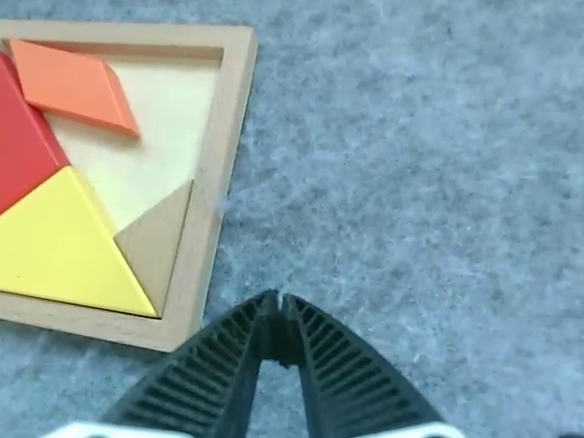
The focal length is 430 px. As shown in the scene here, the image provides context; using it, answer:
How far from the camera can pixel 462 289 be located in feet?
0.439

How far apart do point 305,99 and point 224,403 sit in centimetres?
11.1

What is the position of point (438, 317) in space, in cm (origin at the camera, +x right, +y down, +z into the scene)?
(4.6, 3.1, 13.3)

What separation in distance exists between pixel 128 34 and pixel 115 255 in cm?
8.9

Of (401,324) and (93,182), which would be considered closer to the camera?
(401,324)

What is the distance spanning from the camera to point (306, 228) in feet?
0.485

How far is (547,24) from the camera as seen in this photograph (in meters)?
0.149

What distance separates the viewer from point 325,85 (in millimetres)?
159

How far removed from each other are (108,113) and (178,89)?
0.027m

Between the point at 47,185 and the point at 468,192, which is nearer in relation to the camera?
the point at 468,192

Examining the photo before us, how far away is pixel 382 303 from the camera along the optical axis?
0.451ft

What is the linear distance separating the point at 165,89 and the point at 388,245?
0.343ft

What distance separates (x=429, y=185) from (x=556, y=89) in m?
0.053

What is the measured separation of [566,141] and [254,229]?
10.7cm

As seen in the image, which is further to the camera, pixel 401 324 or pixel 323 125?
pixel 323 125

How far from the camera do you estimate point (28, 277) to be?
0.155 m

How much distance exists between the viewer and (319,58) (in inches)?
6.43

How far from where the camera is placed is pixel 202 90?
0.168 metres

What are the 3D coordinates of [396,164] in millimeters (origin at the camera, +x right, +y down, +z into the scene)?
(36, -19, 146)

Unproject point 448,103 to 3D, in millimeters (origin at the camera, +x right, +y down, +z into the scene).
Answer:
(54, -40, 148)

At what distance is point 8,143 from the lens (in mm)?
170
